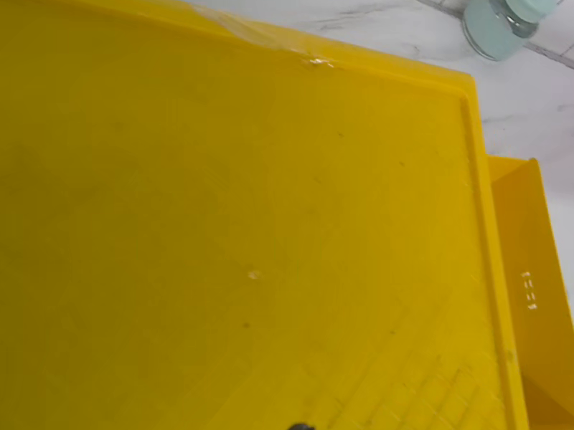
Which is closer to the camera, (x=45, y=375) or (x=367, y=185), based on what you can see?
(x=45, y=375)

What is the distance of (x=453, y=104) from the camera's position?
21.4 centimetres

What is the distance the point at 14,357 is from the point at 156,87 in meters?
0.079

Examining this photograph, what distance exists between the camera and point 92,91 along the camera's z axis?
174mm

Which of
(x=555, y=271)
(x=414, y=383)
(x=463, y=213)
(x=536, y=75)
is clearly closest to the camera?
(x=414, y=383)

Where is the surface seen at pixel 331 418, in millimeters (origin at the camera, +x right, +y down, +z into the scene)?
(16, 61, 167)

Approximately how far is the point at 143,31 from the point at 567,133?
54.6 centimetres

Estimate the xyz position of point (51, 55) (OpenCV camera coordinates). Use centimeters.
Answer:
(-6.6, -4.6, 17.4)

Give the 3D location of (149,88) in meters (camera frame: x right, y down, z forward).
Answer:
(-0.041, -0.039, 0.179)

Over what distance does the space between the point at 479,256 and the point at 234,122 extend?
4.32 inches

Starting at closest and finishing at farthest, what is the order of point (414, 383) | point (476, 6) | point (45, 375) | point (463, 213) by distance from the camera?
1. point (45, 375)
2. point (414, 383)
3. point (463, 213)
4. point (476, 6)

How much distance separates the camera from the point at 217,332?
0.165m

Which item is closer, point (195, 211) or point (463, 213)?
point (195, 211)

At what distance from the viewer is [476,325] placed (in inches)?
7.42

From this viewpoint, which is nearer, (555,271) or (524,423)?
(524,423)

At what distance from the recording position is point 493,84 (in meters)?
0.530

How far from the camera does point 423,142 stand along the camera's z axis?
0.205 m

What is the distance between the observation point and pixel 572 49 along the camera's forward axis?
59.1cm

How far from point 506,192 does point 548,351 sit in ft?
0.386

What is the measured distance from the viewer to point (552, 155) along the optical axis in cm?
52.9

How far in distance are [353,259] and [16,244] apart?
9.4 cm

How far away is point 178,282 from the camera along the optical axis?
0.546 feet

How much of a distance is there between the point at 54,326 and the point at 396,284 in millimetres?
101
